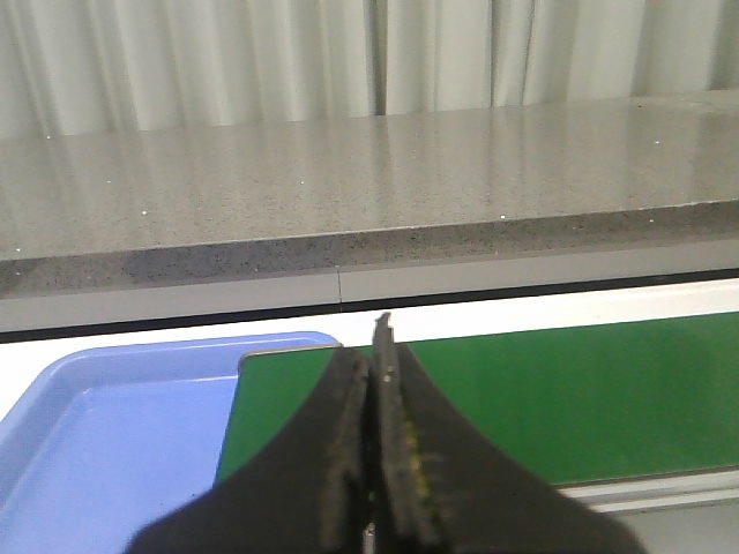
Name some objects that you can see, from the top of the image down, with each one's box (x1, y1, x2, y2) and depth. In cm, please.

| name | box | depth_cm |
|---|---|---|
| white curtain | [0, 0, 739, 138] | 105.3 |
| green mat | [217, 313, 739, 484] | 35.9 |
| blue plastic tray | [0, 332, 336, 554] | 44.6 |

